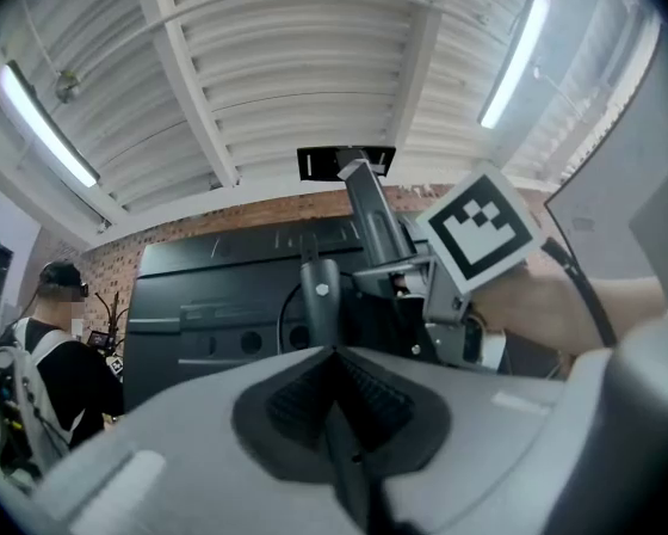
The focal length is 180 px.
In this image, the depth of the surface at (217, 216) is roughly 1147 millimetres.
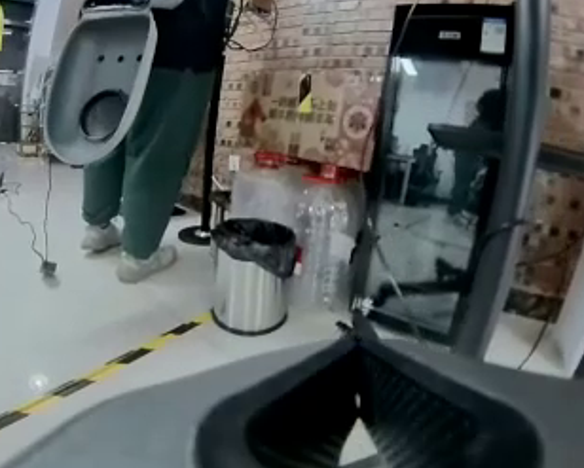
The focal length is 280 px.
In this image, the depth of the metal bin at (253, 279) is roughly 777 millimetres.
